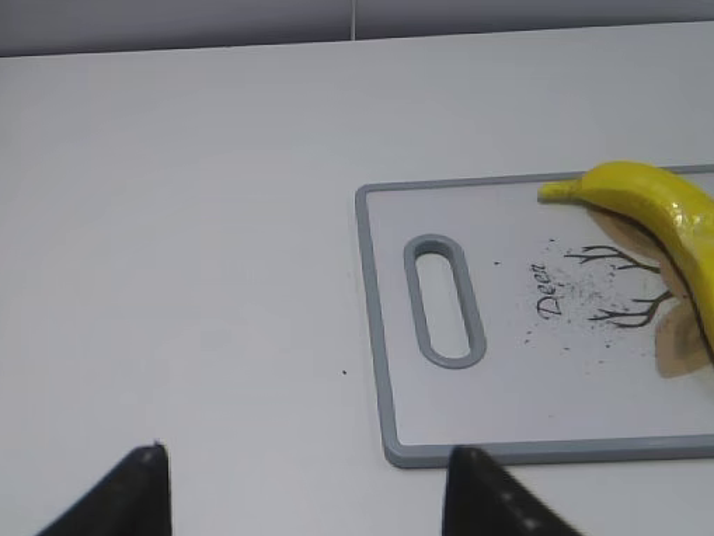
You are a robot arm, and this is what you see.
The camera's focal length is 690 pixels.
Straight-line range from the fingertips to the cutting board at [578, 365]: 318 millimeters.
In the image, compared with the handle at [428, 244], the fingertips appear lower.
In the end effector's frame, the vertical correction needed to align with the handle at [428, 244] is 45 millimeters down.
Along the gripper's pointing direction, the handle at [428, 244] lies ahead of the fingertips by 351 millimeters.
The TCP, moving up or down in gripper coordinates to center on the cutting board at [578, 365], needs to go 92 millimeters down.
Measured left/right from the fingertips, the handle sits 86 millimeters to the right.
